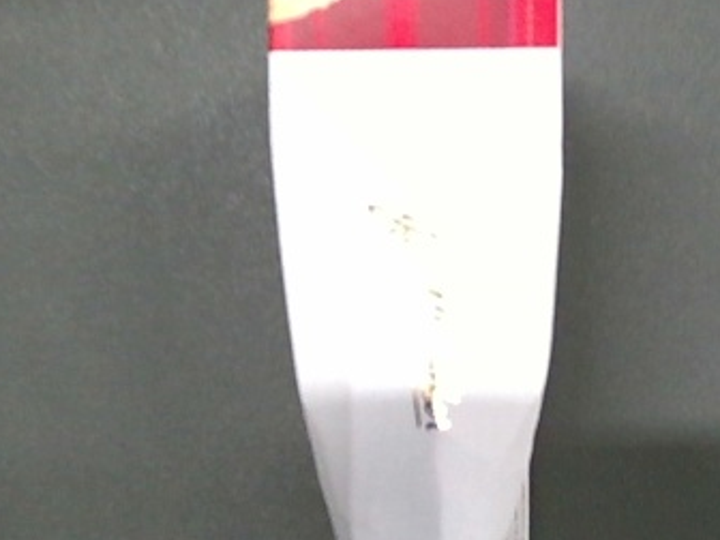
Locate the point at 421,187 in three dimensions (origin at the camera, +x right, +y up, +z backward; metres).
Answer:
(0.008, 0.010, -0.106)

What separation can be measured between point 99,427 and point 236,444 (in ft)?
0.106

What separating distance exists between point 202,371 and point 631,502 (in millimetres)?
105

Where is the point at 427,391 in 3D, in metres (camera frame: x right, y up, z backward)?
(0.009, -0.016, -0.106)

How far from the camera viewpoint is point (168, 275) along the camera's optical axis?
20.2cm

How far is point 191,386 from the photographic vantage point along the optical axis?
7.90 inches

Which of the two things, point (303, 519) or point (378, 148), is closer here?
point (378, 148)

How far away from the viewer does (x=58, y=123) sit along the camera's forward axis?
205 millimetres

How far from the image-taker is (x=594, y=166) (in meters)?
0.188

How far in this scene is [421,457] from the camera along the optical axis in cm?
10.6

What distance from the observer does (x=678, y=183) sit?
18.5 centimetres

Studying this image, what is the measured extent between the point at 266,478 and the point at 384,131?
0.380ft

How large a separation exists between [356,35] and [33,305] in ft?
0.423

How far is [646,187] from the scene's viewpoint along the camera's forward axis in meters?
0.186

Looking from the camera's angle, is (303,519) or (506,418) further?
(303,519)

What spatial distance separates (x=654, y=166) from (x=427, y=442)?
110 millimetres

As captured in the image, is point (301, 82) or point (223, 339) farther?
point (223, 339)

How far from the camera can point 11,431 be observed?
0.206 metres

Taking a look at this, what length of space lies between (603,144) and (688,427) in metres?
0.069

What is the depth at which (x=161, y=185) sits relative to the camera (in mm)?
202

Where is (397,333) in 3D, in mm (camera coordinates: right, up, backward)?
(5, -8, -106)
